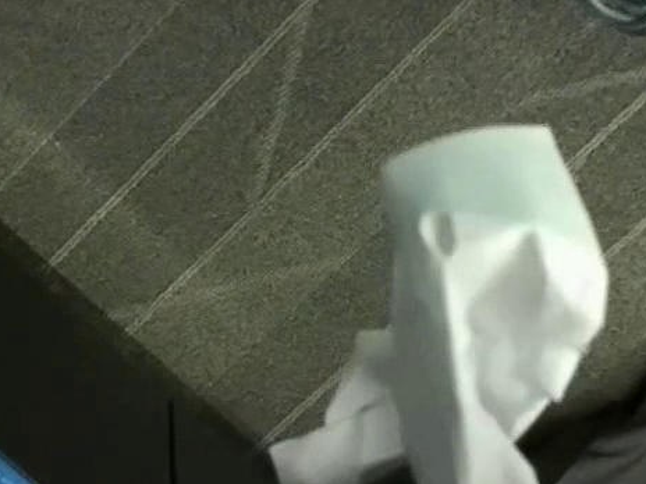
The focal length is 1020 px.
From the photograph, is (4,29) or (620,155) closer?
(4,29)

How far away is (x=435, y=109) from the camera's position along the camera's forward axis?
103.6 cm

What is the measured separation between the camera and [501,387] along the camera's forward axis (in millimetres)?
129

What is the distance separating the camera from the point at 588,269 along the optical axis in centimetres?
12.9

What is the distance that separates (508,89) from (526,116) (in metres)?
0.03

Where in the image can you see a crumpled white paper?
(496, 349)

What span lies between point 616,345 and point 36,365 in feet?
2.17

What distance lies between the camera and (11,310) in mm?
820

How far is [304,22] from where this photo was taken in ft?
3.25

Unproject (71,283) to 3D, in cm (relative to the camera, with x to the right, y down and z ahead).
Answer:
(-25.7, 4.2, 102.6)

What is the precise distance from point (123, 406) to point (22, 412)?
173 mm

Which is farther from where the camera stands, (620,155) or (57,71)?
(620,155)

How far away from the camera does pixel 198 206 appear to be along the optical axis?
1024 mm

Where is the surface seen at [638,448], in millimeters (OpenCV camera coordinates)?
(335, 222, 1099)

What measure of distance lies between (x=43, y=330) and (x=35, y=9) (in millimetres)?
307

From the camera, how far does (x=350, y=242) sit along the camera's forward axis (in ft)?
3.48

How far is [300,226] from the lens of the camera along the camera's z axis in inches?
41.24
